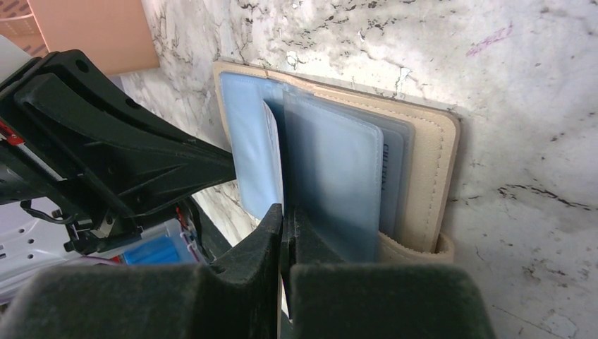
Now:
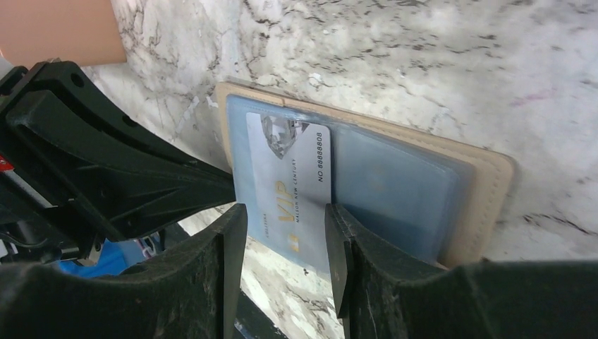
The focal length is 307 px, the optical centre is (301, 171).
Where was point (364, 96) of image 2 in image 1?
[333, 68]
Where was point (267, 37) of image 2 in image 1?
[251, 21]
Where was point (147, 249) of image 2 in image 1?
[191, 245]
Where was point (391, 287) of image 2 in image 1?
on the gripper
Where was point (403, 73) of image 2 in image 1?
[362, 37]
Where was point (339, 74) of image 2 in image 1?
[310, 48]
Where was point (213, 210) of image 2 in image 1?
[231, 202]
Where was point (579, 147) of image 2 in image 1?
[547, 95]
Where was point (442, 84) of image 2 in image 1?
[399, 42]
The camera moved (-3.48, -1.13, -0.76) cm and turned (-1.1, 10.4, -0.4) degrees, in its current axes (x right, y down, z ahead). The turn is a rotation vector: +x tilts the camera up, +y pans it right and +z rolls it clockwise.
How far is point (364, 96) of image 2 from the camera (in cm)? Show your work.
Match in image 1: (333, 68)
Lens distortion: small
With the camera's turn undone = (333, 68) rotated by (1.1, -10.4, 0.4) degrees = (278, 62)
Disparity in x = 278 - 364 = -86 px
Pixels from centre = 278 - 301 = -23 px
Depth = (focal length · move right - pixels from centre · move ahead) / disparity = (307 · (-3.48) - (-23) · (-0.76)) / (-86) = (-1068.36 - 17.48) / (-86) = -1085.84 / (-86) = 12.6 cm
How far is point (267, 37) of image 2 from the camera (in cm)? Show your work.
Match in image 1: (251, 21)
Lens distortion: small
With the camera's turn undone = (251, 21) rotated by (1.1, -10.4, 0.4) degrees = (192, 6)
Disparity in x = 192 - 267 = -75 px
Pixels from centre = 192 - 301 = -109 px
Depth = (focal length · move right - pixels from centre · move ahead) / disparity = (307 · (-3.48) - (-109) · (-0.76)) / (-75) = (-1068.36 - 82.84) / (-75) = -1151.2 / (-75) = 15.3 cm
